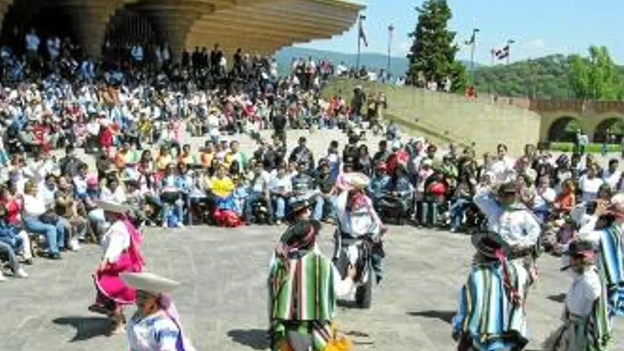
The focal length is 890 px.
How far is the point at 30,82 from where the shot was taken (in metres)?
22.7

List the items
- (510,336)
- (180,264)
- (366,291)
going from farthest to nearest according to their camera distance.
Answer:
1. (180,264)
2. (366,291)
3. (510,336)

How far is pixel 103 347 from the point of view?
8478 millimetres

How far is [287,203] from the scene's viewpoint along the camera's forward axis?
664 inches

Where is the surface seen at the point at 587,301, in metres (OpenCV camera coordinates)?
(2.14, 0.98, 7.12)

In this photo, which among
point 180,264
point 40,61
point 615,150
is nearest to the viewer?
point 180,264

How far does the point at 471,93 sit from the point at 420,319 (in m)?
31.3

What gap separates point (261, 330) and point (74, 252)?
516 cm

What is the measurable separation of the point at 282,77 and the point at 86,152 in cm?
1684

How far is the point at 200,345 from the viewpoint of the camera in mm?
8664

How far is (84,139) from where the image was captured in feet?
65.4

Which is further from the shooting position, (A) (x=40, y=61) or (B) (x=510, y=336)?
(A) (x=40, y=61)

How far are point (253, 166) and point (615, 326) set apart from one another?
898 centimetres

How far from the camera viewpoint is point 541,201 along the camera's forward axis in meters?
15.7

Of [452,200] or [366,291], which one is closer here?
[366,291]

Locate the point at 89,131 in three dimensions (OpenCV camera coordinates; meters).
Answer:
(-5.12, -1.03, 20.11)

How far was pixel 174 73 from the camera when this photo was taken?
2904cm

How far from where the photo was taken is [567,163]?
19675mm

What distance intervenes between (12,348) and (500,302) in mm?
4774

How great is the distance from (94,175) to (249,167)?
325 centimetres

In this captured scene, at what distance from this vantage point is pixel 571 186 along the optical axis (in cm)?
1604

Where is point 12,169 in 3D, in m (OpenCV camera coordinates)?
(-4.88, -0.10, 14.11)

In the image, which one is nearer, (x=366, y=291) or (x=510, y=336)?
(x=510, y=336)
